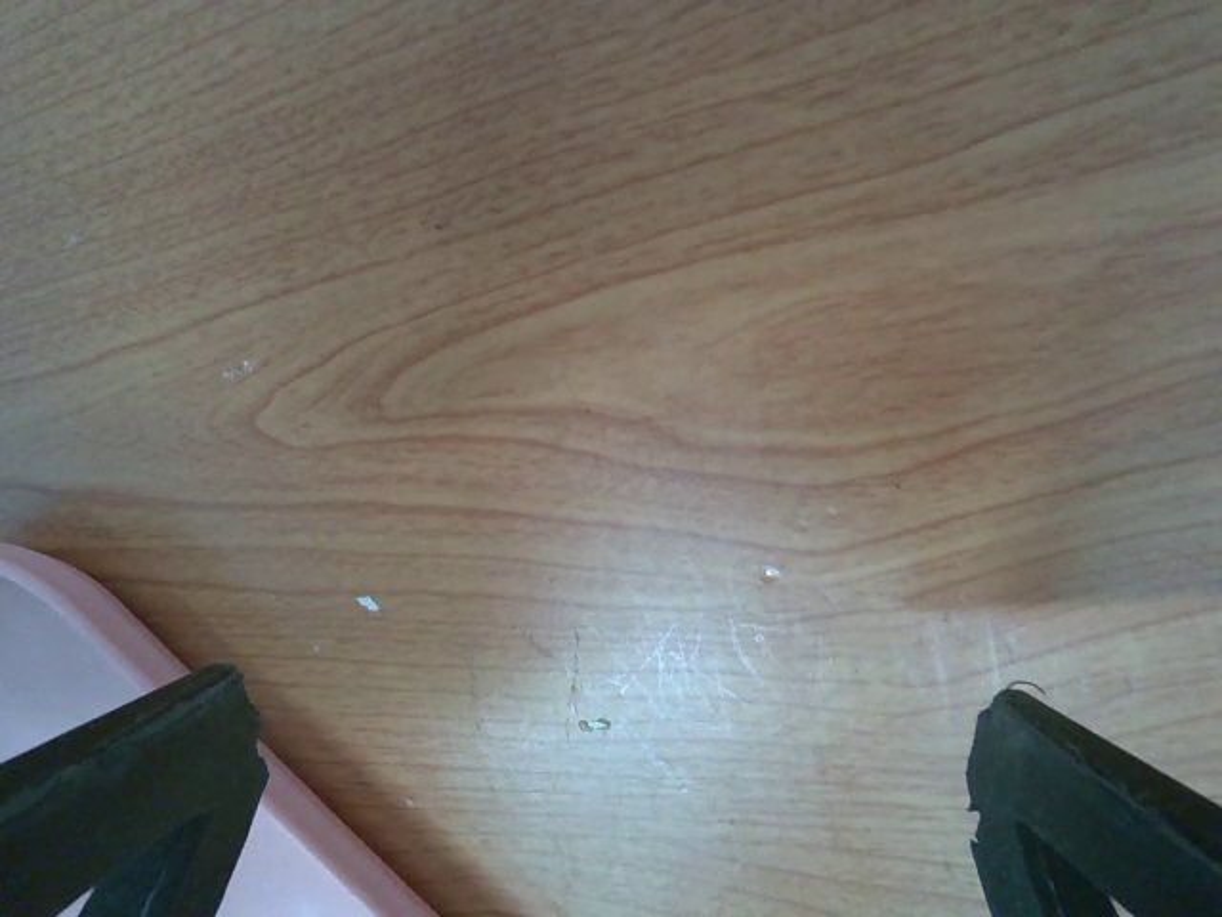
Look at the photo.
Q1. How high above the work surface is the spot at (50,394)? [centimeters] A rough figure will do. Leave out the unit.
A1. 0

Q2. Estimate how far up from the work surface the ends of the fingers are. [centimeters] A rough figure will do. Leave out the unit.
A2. 3

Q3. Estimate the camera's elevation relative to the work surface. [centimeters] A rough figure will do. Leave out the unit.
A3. 11

